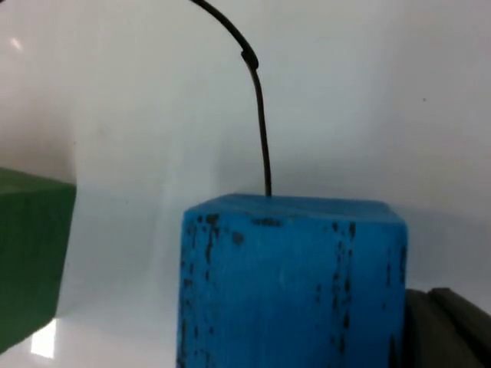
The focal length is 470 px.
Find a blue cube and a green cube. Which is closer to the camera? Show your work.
Blue cube: pixel (291, 284), depth ≈ 10.1 cm
Green cube: pixel (31, 254), depth ≈ 14.2 cm
Depths: 10.1 < 14.2
Closer: blue cube
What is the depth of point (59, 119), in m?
0.162
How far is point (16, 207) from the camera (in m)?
0.131
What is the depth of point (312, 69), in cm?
14.7
